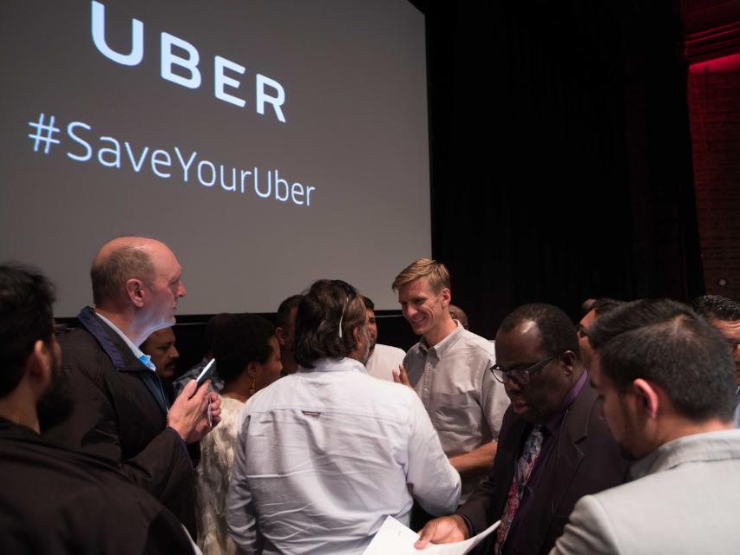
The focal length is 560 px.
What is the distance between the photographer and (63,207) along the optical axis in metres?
2.64

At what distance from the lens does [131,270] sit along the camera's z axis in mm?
1871

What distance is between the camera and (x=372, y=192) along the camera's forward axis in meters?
4.60

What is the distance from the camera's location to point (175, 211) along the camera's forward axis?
3.15 metres

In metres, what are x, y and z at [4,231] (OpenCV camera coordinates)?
(-1.55, -0.20, 2.42)

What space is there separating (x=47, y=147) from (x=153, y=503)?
2165 millimetres

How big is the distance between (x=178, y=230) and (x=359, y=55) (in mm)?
2295

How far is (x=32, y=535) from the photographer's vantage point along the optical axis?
0.83m

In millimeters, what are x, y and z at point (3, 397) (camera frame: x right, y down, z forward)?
(-617, 202, 957)

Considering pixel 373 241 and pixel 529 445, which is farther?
pixel 373 241

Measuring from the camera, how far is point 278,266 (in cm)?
377

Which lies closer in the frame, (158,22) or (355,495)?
(355,495)

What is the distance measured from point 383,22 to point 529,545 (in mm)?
4539

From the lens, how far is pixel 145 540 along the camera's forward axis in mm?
942

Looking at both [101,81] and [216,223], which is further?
[216,223]

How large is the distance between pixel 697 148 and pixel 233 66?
7.07m

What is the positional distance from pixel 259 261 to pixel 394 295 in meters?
1.55

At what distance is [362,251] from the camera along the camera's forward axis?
4455 millimetres

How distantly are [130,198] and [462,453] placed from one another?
208cm

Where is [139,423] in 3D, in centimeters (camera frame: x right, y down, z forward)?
(-68, 43, 168)

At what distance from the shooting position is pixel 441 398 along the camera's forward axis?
8.22ft

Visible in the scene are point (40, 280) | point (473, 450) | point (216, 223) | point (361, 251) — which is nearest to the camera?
point (40, 280)

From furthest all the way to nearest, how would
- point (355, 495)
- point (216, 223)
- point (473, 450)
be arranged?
point (216, 223) > point (473, 450) > point (355, 495)
